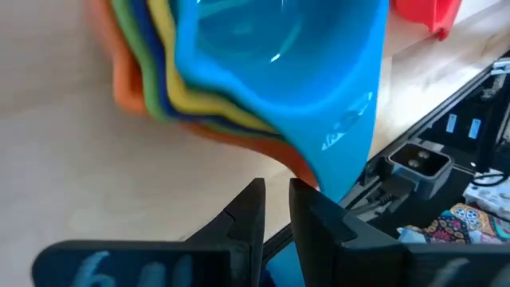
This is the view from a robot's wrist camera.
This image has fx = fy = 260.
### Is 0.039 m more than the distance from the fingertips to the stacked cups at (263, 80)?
no

